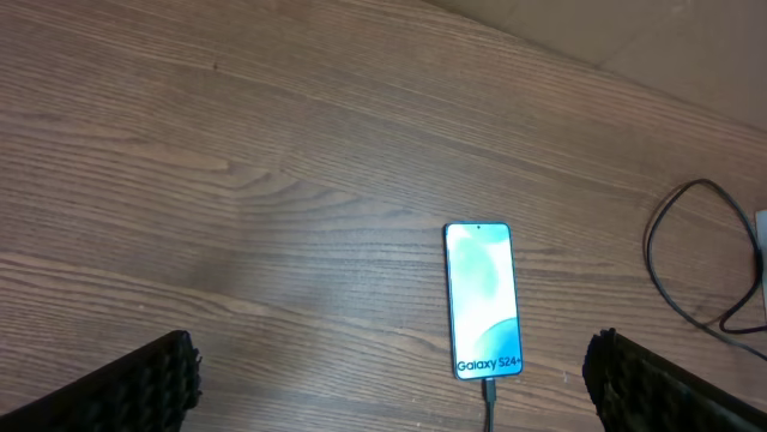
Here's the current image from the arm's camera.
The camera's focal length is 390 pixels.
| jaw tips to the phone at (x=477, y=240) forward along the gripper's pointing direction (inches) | 11.4 |
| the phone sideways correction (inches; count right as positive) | +3.9 |
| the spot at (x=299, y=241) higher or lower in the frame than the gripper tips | higher |
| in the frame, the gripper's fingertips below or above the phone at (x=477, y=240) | below |
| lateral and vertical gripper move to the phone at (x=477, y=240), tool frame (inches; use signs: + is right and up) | +3.9, -5.2 |
